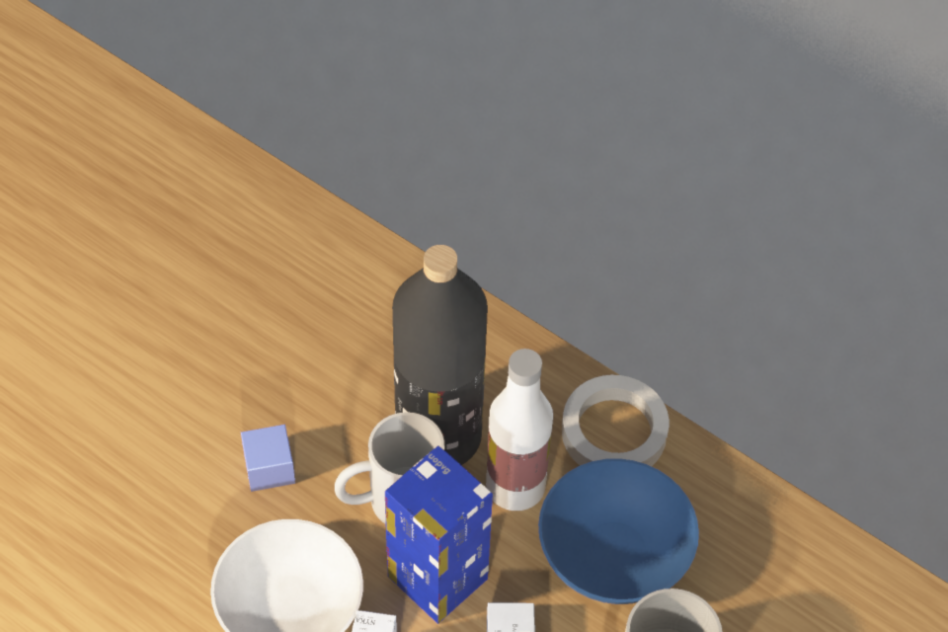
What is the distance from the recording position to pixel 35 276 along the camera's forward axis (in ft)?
6.891

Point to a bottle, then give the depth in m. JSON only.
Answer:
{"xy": [441, 351], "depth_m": 1.791}

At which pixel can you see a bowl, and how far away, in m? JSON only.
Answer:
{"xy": [286, 580], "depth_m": 1.907}

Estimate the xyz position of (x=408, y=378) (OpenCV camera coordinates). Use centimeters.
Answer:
(-6.2, 5.9, 185.3)

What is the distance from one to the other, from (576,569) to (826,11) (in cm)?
188.3

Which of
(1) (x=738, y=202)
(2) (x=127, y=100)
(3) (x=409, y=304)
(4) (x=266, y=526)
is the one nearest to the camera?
(3) (x=409, y=304)

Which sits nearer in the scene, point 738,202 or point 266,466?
point 266,466

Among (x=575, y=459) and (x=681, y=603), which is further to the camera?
(x=575, y=459)

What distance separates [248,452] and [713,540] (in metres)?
0.467

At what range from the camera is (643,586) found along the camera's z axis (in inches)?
74.96

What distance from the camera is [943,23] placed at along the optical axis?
3.527m

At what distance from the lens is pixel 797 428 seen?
3.061 meters

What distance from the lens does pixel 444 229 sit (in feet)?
10.681

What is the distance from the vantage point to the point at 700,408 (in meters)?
3.077

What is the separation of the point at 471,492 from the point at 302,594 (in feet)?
0.779

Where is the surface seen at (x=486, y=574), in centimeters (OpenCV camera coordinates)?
(1.2, 25.0, 190.1)

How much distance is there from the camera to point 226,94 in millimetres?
3404

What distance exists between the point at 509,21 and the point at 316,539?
1781 millimetres

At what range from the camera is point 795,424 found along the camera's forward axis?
3065 millimetres
